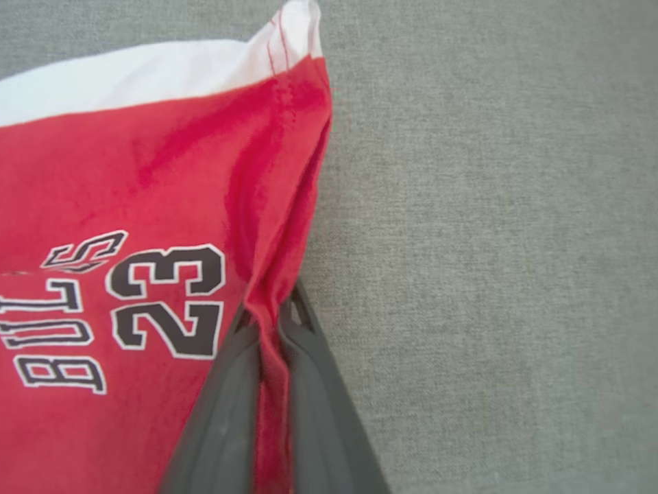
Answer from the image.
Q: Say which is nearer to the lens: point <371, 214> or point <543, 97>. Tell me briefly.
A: The closer one is point <371, 214>.
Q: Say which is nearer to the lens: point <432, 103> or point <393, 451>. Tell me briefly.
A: The closer one is point <393, 451>.
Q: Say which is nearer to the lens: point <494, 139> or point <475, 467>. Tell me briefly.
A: The closer one is point <475, 467>.
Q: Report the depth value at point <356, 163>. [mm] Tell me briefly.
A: Maybe 138 millimetres.
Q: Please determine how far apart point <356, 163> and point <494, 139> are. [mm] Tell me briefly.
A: 66 millimetres or so.
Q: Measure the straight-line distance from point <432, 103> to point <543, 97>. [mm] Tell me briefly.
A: About 59 millimetres apart.
